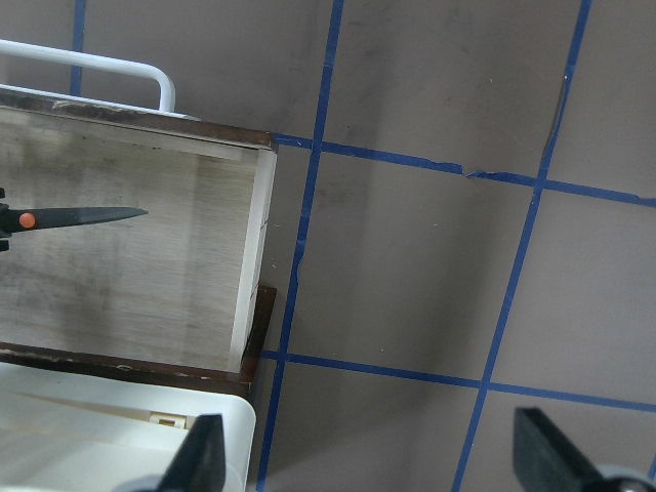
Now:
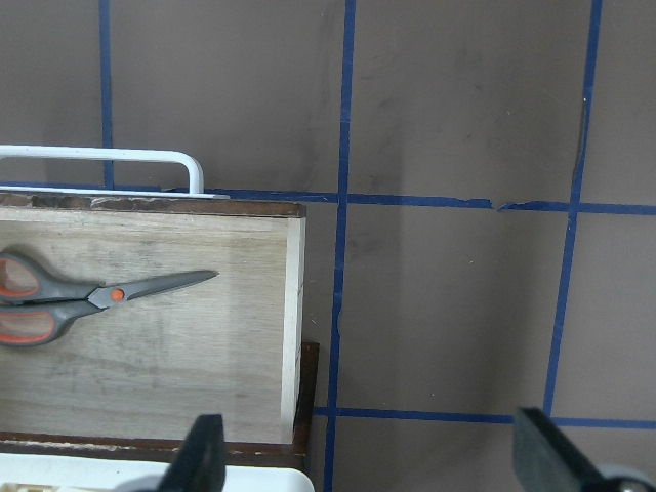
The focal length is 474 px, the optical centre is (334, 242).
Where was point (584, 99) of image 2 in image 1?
[565, 77]
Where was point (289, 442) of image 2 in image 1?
[236, 371]
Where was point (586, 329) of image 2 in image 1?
[535, 302]
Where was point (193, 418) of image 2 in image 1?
[141, 344]
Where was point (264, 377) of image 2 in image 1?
[218, 311]
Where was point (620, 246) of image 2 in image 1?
[578, 226]
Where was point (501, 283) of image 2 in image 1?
[461, 249]
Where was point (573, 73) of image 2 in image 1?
[558, 49]
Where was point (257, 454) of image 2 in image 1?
[203, 379]
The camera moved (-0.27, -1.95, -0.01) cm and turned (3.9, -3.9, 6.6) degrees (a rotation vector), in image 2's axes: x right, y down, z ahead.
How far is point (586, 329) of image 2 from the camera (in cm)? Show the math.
Match in image 1: (535, 302)
Lens distortion: small
With the camera's turn undone = (535, 302) rotated by (-3.9, 3.9, -6.6) degrees = (584, 311)
Shift in y = 311 - 329 = -18 px
Pixels from centre = 311 - 242 = 69 px
Depth = (focal length · move down - pixels from centre · move ahead) / shift = (474 · (-1.95) - 69 · (-0.01)) / (-18) = (-924.3 - (-0.69)) / (-18) = -923.61 / (-18) = 51.3 cm
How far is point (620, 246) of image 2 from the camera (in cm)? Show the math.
Match in image 1: (578, 226)
Lens distortion: small
With the camera's turn undone = (578, 226) rotated by (-3.9, 3.9, -6.6) degrees = (618, 227)
Shift in y = 227 - 246 = -19 px
Pixels from centre = 227 - 242 = -15 px
Depth = (focal length · move down - pixels from centre · move ahead) / shift = (474 · (-1.95) - (-15) · (-0.01)) / (-19) = (-924.3 - 0.15) / (-19) = -924.45 / (-19) = 48.7 cm
